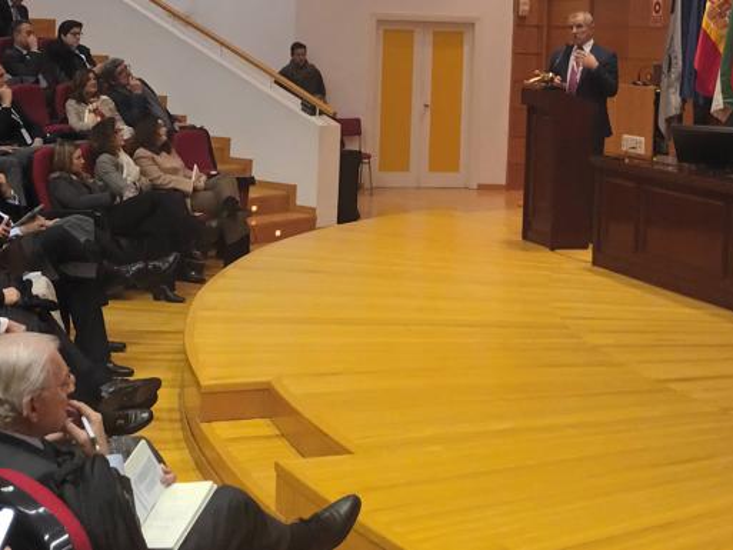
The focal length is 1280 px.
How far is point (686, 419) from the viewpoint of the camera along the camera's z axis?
392 cm

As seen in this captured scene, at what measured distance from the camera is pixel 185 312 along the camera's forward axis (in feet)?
21.3

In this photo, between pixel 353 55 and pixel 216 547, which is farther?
pixel 353 55

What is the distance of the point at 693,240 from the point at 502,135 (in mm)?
6292

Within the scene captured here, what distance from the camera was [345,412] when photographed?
3.89 metres

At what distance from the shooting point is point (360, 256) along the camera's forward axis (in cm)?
668

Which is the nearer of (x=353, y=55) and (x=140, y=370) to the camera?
(x=140, y=370)

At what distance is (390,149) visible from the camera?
12.0 m

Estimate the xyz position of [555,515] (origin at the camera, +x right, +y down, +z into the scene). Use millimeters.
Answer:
(459, 584, 3112)

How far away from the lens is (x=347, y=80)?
11.5 metres

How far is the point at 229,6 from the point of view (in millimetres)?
11225

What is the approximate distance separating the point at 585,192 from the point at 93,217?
103 inches

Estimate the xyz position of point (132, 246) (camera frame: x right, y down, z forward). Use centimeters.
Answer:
(-118, -14, 646)

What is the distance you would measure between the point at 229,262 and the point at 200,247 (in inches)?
7.3

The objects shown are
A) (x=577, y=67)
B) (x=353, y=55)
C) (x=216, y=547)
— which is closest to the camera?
(x=216, y=547)

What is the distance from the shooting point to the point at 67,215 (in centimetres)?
573

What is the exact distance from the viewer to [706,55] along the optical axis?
707cm

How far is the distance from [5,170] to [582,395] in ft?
10.7

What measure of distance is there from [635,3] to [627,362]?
20.6 feet

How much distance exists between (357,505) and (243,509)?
15.1 inches

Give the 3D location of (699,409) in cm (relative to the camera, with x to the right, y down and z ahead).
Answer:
(105, 42, 402)

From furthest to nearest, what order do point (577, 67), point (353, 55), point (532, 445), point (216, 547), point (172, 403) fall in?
point (353, 55)
point (577, 67)
point (172, 403)
point (532, 445)
point (216, 547)

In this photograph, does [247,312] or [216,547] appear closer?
[216,547]
